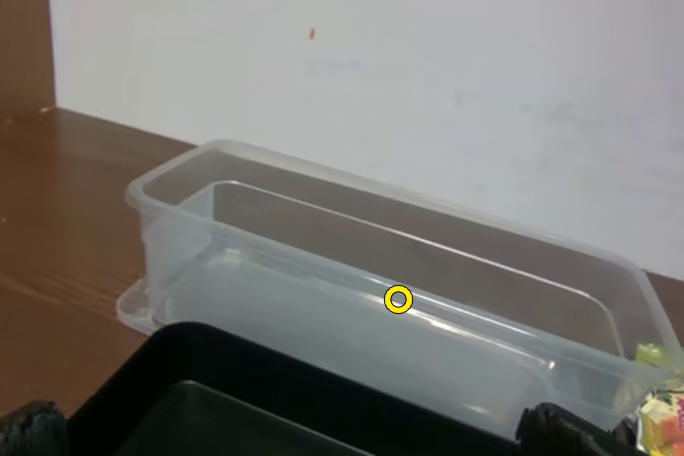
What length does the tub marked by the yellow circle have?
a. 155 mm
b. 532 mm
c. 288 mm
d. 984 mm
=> c
